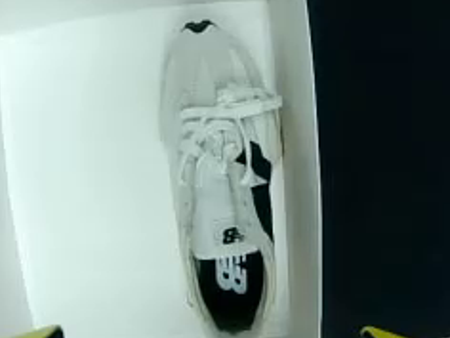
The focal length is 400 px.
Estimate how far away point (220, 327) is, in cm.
32.7
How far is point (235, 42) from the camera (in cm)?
34.4
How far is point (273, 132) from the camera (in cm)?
36.1
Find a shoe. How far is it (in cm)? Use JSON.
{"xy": [222, 136], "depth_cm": 32.4}
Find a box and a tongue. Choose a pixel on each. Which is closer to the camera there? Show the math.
Box: at (39, 54), depth ≈ 38.6 cm
Tongue: at (218, 232), depth ≈ 31.1 cm
Comparison: 31.1 < 38.6
Closer: tongue
